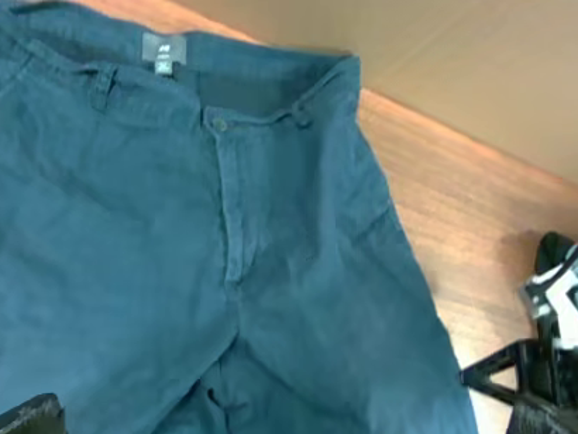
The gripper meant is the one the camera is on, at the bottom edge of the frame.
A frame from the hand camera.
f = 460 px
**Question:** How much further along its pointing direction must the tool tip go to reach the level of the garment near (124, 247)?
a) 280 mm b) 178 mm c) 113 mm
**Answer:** a)

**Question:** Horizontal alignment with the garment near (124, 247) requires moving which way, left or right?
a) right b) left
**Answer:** b)

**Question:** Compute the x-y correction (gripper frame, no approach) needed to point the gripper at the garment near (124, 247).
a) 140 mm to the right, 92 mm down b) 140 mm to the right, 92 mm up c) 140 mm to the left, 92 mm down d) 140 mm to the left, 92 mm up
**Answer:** c)

